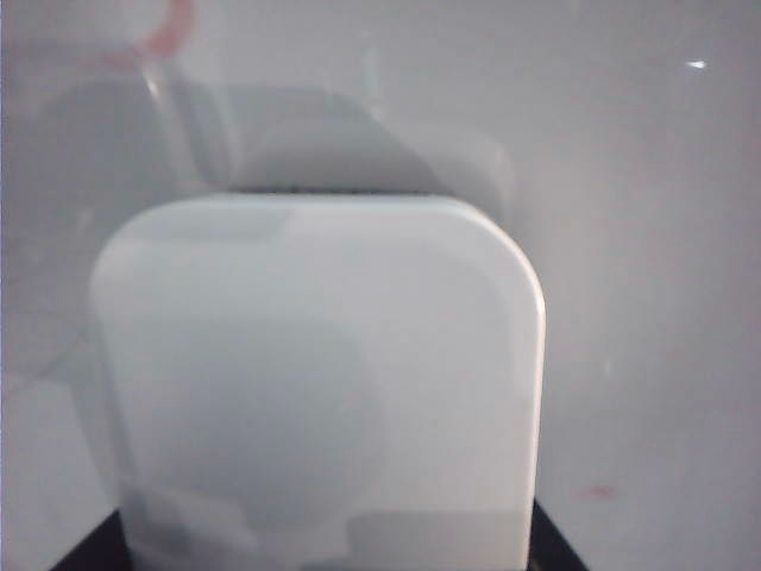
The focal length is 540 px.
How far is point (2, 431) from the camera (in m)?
0.14
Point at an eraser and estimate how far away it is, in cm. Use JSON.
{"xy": [320, 382], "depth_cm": 8.0}
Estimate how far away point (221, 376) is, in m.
0.08
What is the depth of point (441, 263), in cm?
7.6
